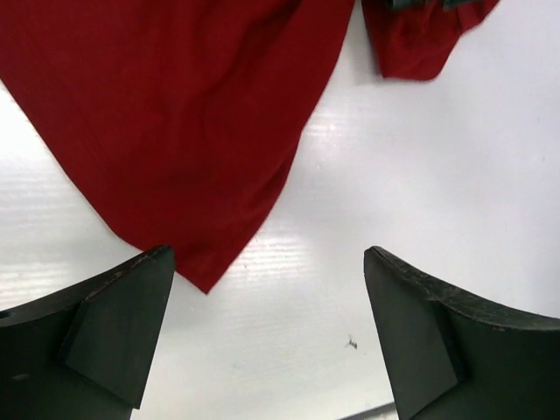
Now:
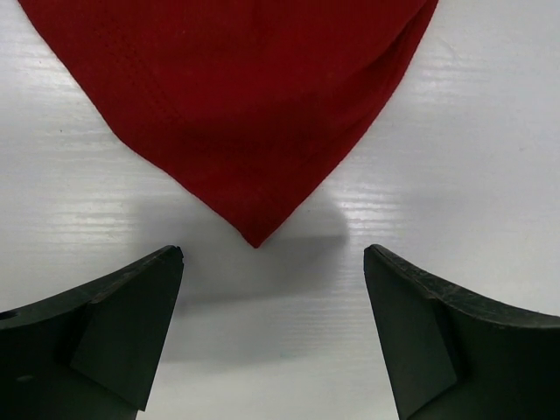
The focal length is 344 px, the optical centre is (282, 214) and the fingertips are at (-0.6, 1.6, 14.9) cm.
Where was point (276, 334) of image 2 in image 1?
[227, 353]
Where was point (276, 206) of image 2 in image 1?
[219, 258]
